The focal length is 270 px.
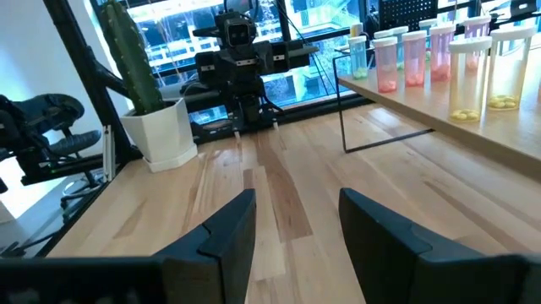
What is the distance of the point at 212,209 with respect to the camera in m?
0.443

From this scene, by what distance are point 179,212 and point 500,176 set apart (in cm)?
48.0

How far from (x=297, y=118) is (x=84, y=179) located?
2.695 m

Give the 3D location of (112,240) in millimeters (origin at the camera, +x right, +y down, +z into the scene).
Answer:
(-254, 136, 421)

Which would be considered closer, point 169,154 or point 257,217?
point 257,217

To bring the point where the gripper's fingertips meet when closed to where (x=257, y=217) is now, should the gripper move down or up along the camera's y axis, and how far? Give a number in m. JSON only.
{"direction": "down", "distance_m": 0.076}

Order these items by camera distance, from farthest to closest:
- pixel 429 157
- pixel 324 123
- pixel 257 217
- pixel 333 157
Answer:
pixel 324 123
pixel 333 157
pixel 429 157
pixel 257 217

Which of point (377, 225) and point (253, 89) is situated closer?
point (377, 225)

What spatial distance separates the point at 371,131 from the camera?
0.595m

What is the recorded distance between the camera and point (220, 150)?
2.211ft

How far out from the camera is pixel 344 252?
30.7 cm

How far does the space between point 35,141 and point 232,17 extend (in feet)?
1.983

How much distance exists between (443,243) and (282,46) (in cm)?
57.6

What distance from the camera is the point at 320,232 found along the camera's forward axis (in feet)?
1.126

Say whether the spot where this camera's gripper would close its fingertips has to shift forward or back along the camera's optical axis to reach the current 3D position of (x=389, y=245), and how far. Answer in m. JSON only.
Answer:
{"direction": "back", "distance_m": 0.041}

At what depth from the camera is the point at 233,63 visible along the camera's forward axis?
54.2cm

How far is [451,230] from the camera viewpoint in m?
0.304

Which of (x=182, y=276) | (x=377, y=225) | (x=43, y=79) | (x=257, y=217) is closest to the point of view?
(x=182, y=276)

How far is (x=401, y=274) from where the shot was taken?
6.3 centimetres

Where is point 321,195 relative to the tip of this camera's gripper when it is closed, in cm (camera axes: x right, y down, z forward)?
(5.8, 4.6, 30.8)

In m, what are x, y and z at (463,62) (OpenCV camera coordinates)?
(0.138, -0.066, 0.199)

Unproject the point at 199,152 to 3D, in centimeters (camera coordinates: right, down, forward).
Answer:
(-19.3, -0.1, 69.0)

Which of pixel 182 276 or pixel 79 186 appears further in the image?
pixel 79 186

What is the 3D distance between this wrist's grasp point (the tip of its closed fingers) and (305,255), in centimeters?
23.0

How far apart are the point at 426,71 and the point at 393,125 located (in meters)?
0.233

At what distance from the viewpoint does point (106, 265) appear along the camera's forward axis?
3.5cm

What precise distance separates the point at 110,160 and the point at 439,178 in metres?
0.697
